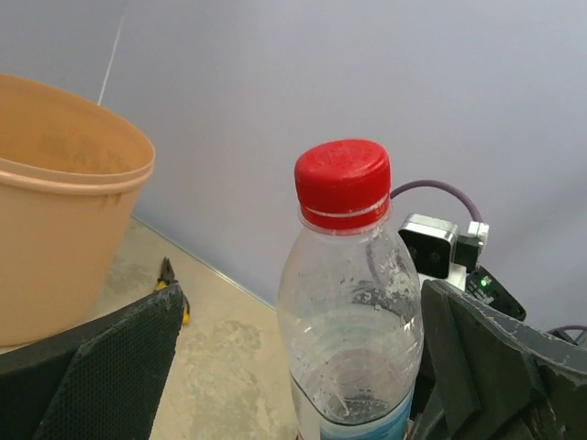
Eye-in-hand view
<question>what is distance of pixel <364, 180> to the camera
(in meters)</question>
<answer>That's 0.121m.</answer>
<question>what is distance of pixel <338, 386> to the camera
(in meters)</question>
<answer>That's 0.160m.</answer>
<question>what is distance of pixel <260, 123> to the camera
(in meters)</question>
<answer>That's 0.731m.</answer>
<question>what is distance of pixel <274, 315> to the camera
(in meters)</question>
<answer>That's 0.745m.</answer>
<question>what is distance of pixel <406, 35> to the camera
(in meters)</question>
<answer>That's 0.607m.</answer>
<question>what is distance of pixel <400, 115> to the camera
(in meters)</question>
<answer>That's 0.641m.</answer>
